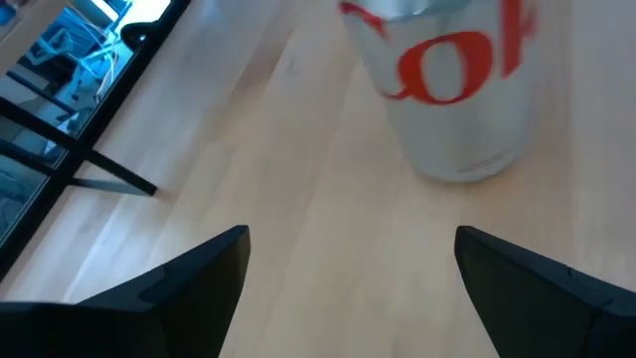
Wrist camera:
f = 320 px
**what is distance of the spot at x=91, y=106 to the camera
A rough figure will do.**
0.46 m

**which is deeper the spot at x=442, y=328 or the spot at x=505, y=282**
the spot at x=442, y=328

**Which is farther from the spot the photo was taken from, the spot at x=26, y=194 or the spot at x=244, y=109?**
the spot at x=26, y=194

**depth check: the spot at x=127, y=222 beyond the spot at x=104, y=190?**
no

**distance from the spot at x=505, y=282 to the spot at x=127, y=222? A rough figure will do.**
0.32 m

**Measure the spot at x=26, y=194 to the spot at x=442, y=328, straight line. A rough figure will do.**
0.51 m

